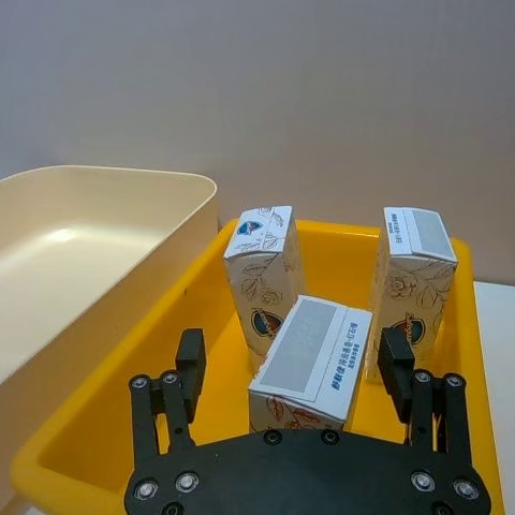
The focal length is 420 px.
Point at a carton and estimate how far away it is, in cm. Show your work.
Position in the image: (304, 385)
Opposite edges: (266, 360), (357, 382)
Apparent span = sqrt((357 - 266)**2 + (382 - 360)**2) = 94 px
Physical span ~ 3.4 cm
Depth = focal length * physical span / apparent span = 420 * 3.4 / 94 = 15.2 cm
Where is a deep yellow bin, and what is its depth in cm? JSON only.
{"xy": [73, 469], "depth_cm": 18.3}
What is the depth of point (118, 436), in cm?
21.3
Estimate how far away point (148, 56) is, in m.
0.377
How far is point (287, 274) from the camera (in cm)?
23.4
